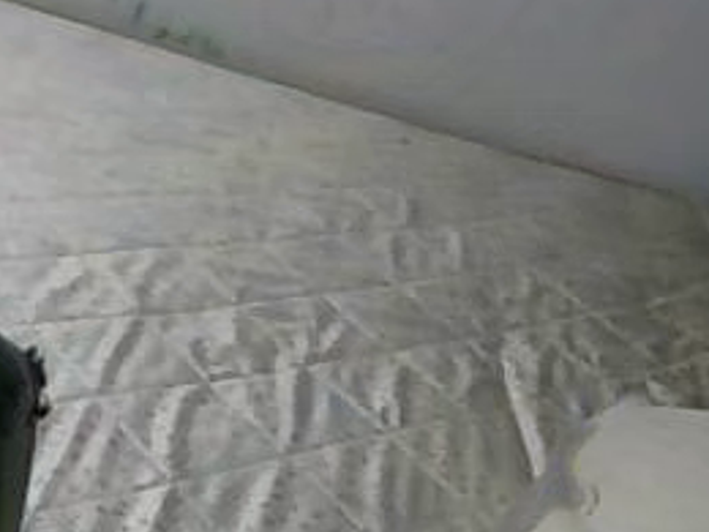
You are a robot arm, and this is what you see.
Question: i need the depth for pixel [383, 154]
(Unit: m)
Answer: 1.292 m.

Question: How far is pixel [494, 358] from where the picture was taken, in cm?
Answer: 95.3 cm.

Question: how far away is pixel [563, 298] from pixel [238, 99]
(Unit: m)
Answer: 0.464 m.

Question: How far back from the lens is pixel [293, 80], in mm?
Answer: 1432 mm.

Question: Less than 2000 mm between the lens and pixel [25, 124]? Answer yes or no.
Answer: Yes.

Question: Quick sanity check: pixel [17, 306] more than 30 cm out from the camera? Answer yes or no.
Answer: Yes.

